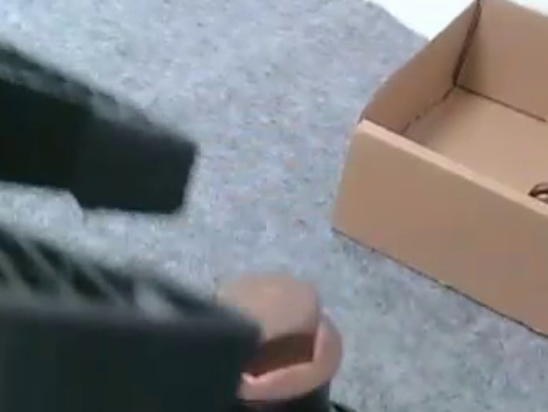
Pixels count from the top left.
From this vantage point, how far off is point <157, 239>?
37.5 centimeters or so.

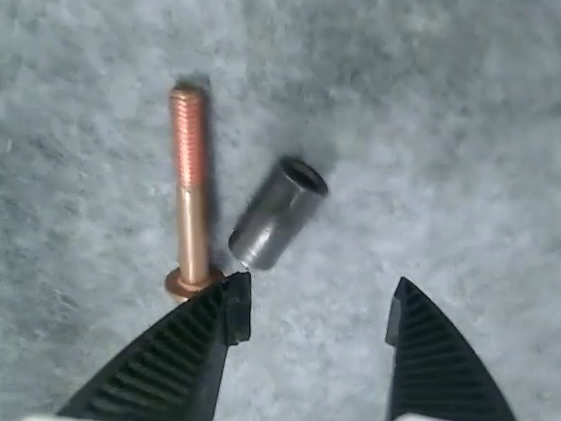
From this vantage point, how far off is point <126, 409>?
8.2 centimeters or so.

